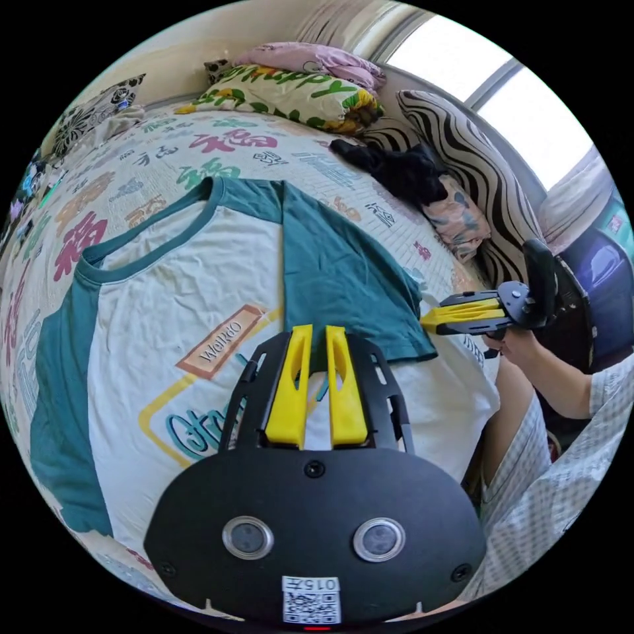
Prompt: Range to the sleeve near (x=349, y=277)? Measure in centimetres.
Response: 21.6 centimeters

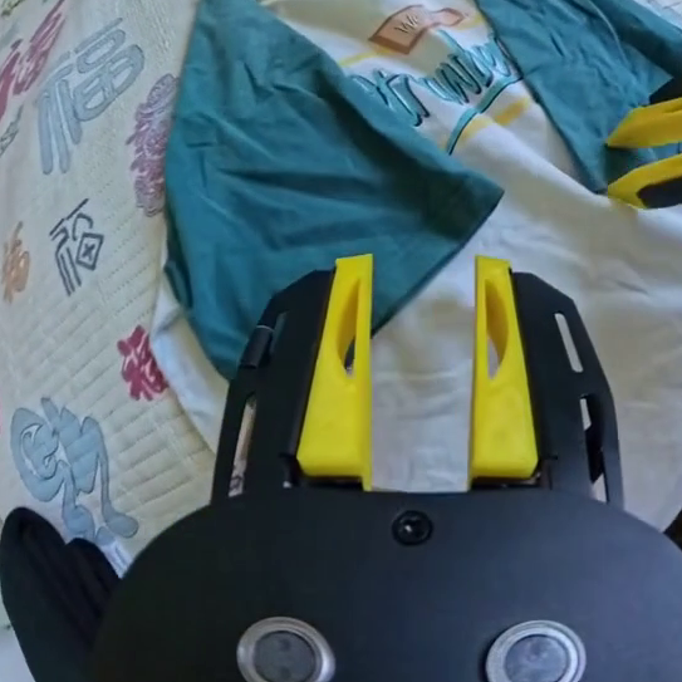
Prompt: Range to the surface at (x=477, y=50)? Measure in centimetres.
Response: 17.8 centimeters

